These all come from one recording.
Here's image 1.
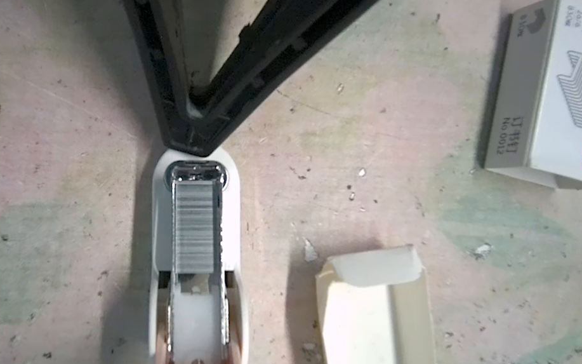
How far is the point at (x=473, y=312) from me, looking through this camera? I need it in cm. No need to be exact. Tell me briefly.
Maybe 17 centimeters.
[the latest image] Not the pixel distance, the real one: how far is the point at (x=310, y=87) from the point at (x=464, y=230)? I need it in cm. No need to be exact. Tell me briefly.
It's about 7 centimeters.
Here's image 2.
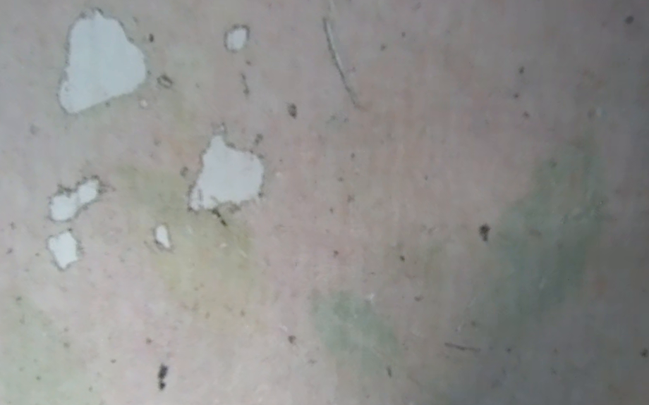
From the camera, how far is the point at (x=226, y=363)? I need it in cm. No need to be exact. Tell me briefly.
10 centimeters, roughly.
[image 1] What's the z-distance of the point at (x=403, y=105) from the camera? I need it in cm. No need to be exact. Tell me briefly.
About 16 centimeters from the camera.
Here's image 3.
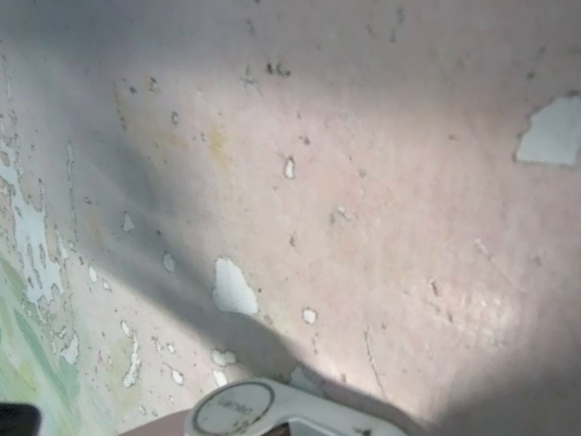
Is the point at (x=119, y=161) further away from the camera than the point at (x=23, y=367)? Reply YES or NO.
NO
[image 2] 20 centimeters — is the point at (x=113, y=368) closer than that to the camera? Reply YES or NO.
YES
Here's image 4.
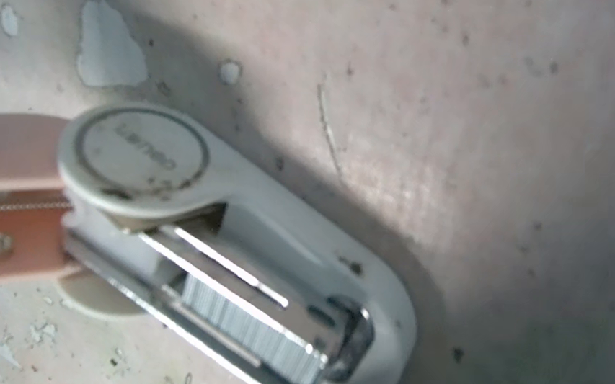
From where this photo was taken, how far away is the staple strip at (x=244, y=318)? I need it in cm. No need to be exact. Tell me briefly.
It's about 9 centimeters away.
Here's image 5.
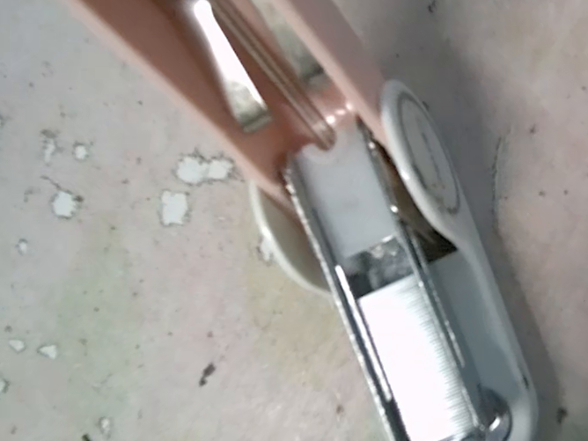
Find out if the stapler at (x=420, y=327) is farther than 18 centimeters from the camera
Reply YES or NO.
NO
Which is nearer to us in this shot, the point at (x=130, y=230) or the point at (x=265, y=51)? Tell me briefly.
The point at (x=265, y=51) is the nearer one.
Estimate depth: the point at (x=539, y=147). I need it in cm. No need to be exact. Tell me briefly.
Estimated at 10 centimeters.
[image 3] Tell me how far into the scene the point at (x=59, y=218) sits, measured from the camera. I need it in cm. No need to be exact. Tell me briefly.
It's about 21 centimeters away.
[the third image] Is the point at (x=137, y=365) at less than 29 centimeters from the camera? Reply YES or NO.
YES
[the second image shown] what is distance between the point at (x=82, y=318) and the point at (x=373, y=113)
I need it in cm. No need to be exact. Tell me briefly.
Best guess: 8 centimeters.
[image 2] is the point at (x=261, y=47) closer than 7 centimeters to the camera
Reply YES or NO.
NO
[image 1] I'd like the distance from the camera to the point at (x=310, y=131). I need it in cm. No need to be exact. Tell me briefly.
15 centimeters.
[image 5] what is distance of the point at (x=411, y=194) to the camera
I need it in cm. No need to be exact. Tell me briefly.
Approximately 9 centimeters.
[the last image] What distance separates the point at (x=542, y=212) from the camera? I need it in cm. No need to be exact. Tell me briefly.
I'd estimate 10 centimeters.
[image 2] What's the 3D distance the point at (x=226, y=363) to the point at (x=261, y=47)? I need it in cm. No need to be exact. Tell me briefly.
Around 6 centimeters, point to point.
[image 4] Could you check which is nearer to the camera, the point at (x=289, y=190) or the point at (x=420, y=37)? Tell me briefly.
The point at (x=420, y=37), it seems.
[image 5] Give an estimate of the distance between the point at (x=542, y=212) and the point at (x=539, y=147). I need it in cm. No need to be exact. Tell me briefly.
About 1 centimeter.
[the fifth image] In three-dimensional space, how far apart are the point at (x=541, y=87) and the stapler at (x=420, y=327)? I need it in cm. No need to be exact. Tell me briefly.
Around 5 centimeters.
